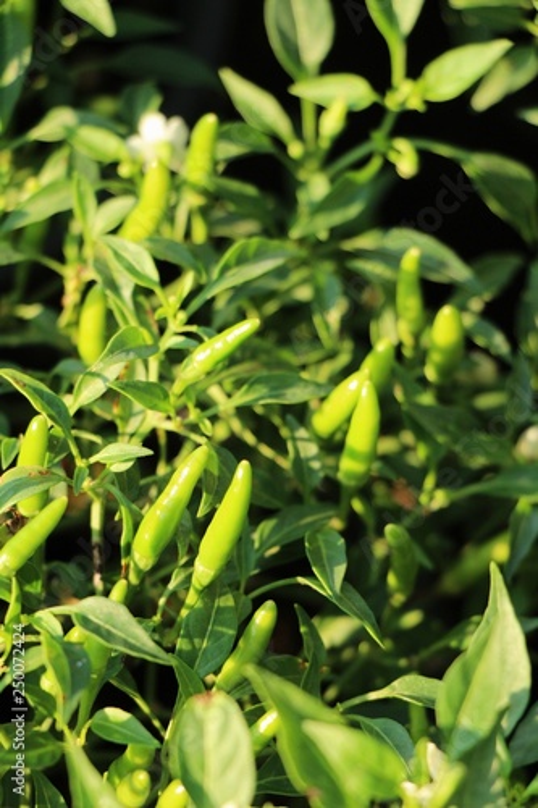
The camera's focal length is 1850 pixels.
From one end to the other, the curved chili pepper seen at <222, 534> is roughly 0.045 metres.
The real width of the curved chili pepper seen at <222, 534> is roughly 0.009 metres.
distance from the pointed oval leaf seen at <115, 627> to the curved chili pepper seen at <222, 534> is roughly 0.046 metres
